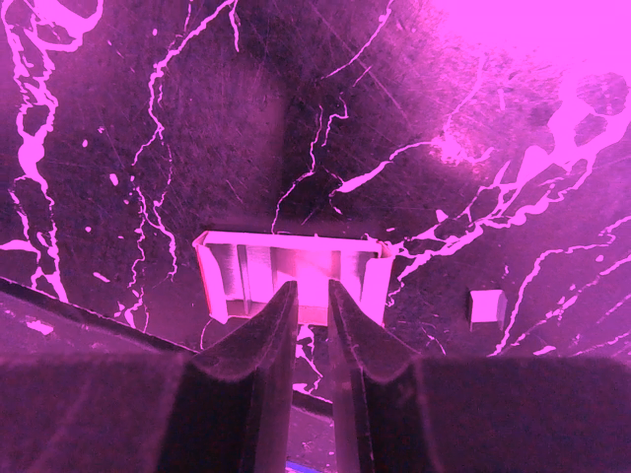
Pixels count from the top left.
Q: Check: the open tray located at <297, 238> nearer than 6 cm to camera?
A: No.
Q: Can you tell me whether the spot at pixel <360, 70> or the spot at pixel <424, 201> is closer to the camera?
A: The spot at pixel <360, 70> sits closer.
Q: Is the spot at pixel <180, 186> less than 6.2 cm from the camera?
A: No.
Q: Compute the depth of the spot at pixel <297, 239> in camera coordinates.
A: 14.8 cm, roughly.
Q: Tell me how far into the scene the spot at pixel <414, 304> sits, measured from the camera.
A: Approximately 16.3 cm.
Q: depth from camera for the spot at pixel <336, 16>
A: Estimated at 10.6 cm.
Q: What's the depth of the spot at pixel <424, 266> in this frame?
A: 15.1 cm or so.
